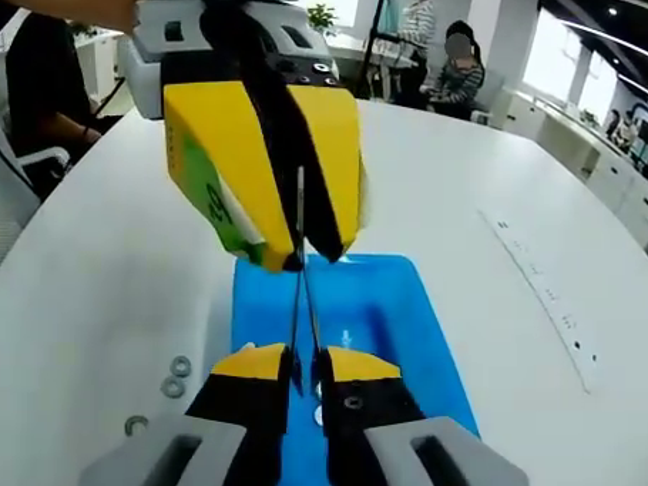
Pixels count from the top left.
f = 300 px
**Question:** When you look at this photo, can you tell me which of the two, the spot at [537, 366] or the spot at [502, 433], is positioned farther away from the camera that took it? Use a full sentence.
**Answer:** Comparing how far the spot at [537, 366] and the spot at [502, 433] are from the camera, the farther is the spot at [537, 366].

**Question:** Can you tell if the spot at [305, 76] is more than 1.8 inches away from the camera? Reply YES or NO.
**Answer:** YES.

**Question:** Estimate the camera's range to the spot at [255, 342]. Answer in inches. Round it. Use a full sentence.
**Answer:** In this image, the depth of the spot at [255, 342] is roughly 8 inches.

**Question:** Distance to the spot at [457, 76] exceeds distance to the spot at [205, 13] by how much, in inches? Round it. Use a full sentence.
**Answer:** The depth gap between the spot at [205, 13] and the farther spot at [457, 76] is 64 inches.

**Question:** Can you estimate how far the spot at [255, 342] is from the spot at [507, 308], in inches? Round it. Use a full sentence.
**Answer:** The straight-line distance between the spot at [507, 308] and the spot at [255, 342] is 9 inches.

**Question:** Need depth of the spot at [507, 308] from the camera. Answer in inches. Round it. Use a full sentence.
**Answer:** Looking through the camera, the spot at [507, 308] is about 10 inches away.

